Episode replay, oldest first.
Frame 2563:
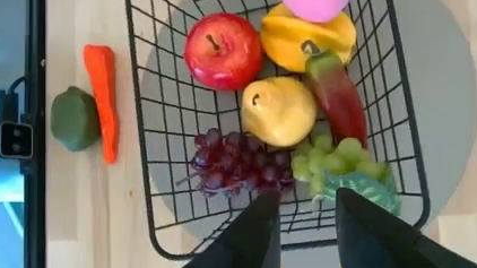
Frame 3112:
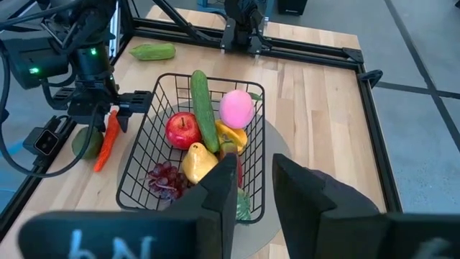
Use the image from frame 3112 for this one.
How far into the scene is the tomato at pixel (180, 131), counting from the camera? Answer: around 47.8 centimeters
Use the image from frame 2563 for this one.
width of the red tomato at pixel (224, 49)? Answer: around 7.9 centimeters
